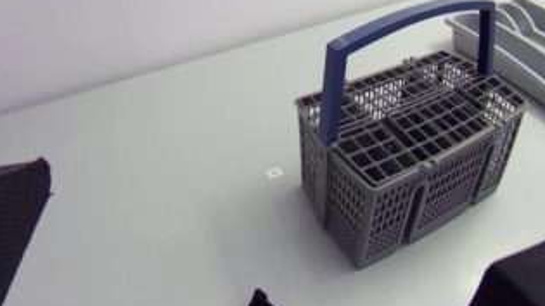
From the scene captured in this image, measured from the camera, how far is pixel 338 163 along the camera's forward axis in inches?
13.17

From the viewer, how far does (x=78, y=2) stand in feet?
2.003

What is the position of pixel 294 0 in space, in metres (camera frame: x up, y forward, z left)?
(0.322, 0.803, -0.058)

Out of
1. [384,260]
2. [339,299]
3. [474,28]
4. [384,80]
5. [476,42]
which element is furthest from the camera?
[474,28]

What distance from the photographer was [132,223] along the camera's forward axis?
1.443 feet

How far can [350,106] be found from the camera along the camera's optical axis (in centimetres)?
38.1

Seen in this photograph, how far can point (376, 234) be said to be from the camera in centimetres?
34.8

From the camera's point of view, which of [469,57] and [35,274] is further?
[469,57]

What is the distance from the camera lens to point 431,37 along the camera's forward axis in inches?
29.39

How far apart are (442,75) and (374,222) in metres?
0.188

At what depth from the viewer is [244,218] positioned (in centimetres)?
44.2

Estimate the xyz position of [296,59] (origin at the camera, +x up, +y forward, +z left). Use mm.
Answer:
(173, 726, -48)

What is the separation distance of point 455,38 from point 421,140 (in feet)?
1.459

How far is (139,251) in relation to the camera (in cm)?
40.9

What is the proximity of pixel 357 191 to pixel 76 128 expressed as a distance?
0.488m

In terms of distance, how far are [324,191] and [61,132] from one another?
1.523 feet

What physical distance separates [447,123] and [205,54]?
56.3cm

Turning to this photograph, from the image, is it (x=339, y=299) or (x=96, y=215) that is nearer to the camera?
(x=339, y=299)

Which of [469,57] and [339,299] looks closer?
[339,299]

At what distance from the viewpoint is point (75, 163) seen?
0.530 m

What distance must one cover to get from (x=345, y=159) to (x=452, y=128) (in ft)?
0.362

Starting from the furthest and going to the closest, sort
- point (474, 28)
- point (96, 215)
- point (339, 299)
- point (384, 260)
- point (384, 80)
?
point (474, 28) → point (96, 215) → point (384, 80) → point (384, 260) → point (339, 299)

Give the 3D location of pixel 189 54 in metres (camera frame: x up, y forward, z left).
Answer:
(0.201, 0.769, 0.168)
